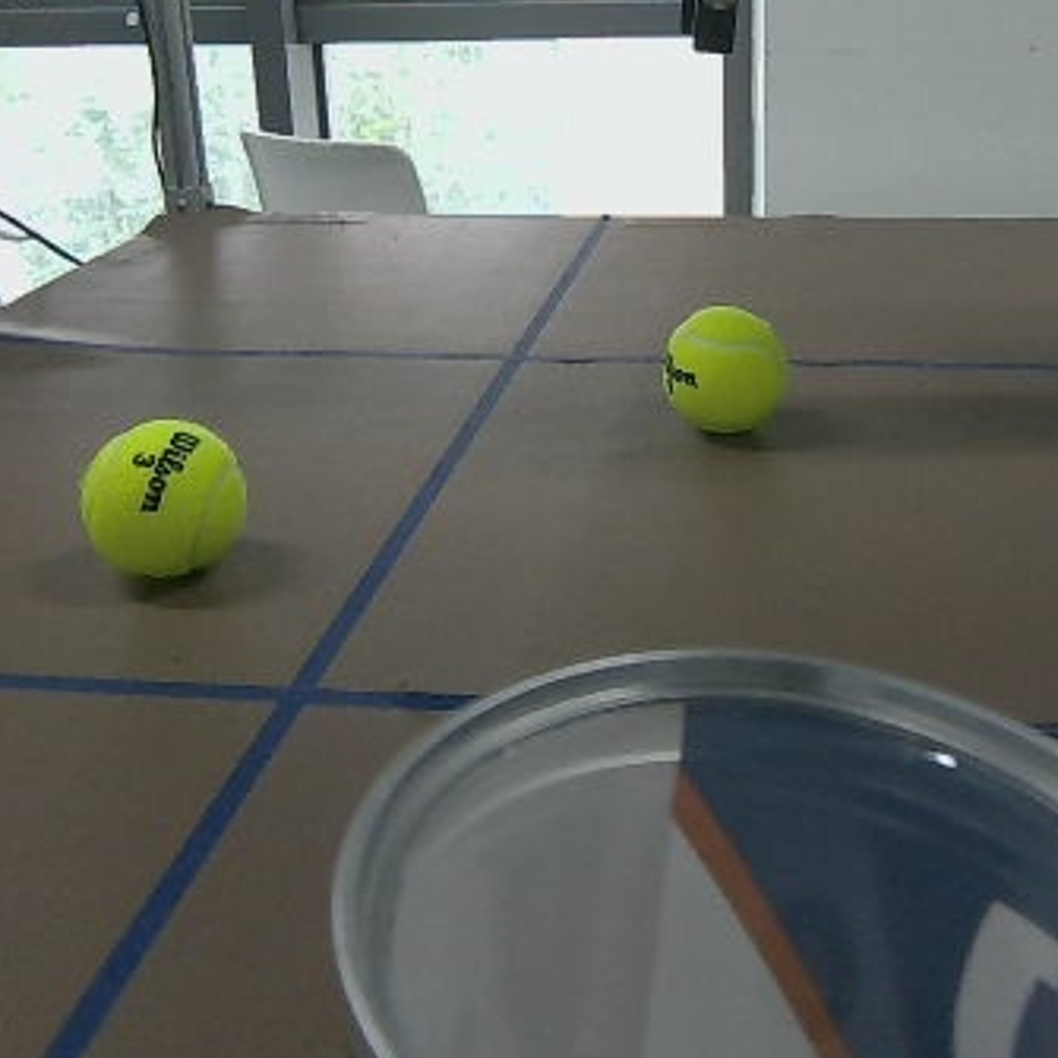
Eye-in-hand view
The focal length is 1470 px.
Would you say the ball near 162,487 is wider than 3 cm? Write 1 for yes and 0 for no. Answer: 1
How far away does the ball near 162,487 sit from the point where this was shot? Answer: 62.0 cm
